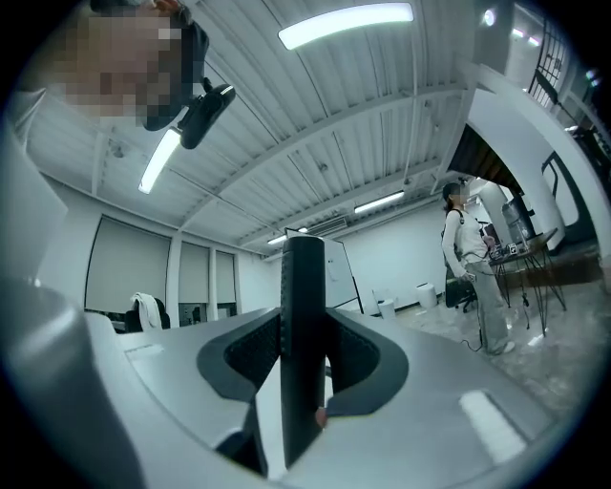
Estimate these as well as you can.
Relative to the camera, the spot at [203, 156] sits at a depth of 1.58 meters.
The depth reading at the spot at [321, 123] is 1.50 meters.
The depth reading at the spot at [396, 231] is 3.71 meters.
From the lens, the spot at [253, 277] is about 4.31 meters away.
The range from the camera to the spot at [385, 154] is 2.15 meters.
